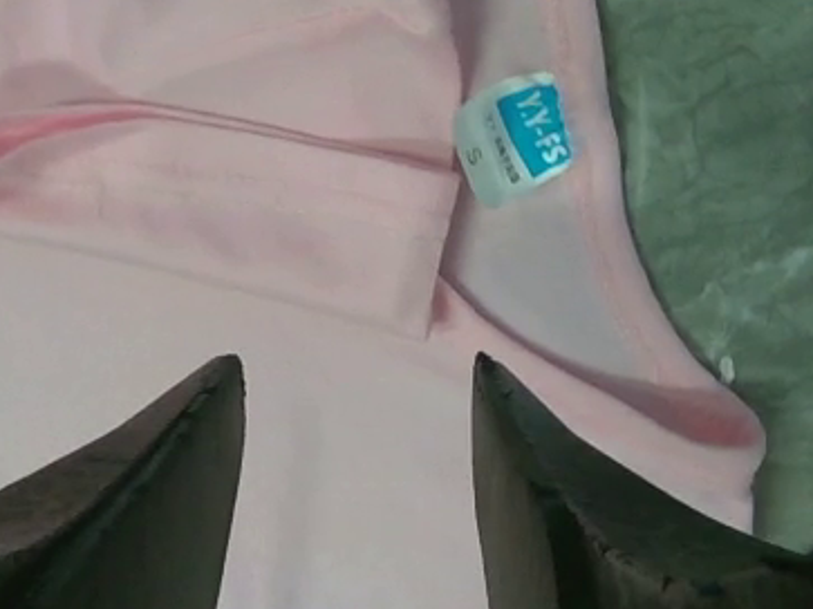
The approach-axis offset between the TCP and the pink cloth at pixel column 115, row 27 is 11 centimeters.
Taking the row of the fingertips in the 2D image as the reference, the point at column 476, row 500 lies below it.
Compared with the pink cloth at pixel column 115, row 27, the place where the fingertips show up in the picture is lower.
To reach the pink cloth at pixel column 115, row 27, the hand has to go left.
